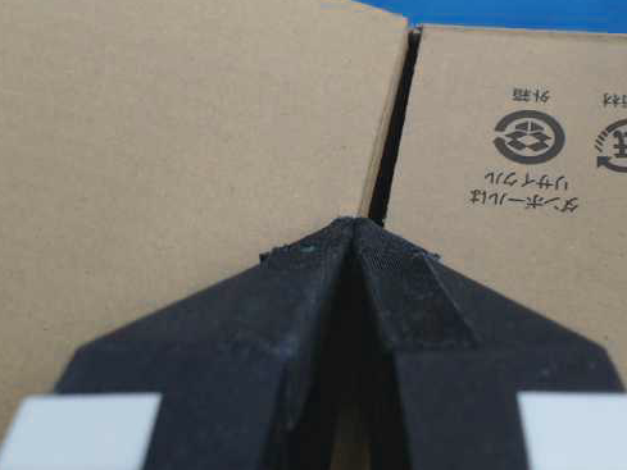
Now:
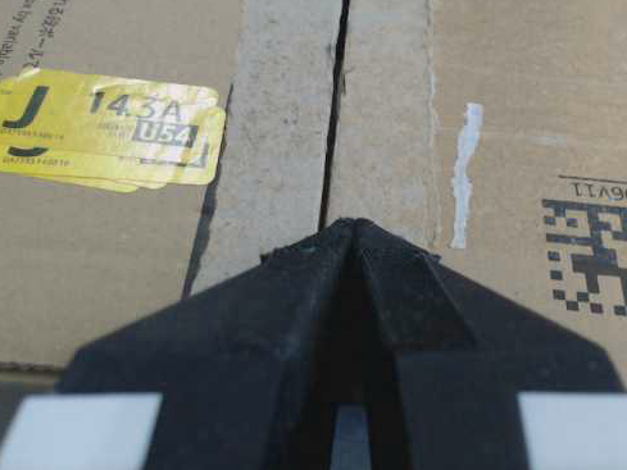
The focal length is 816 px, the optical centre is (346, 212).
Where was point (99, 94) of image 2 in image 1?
out of view
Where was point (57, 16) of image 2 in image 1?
out of view
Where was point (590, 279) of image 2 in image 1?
out of view
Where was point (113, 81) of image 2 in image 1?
out of view
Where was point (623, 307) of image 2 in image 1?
out of view
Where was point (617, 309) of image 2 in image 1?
out of view
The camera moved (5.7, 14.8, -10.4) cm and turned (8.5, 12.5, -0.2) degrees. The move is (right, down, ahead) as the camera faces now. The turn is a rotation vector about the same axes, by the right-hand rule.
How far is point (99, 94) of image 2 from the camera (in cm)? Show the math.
Match in image 1: out of view, so can't triangulate
Depth by eye ≈ 19.6 cm
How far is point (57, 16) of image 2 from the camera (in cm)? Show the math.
Match in image 1: out of view, so can't triangulate
Depth by eye ≈ 20.9 cm
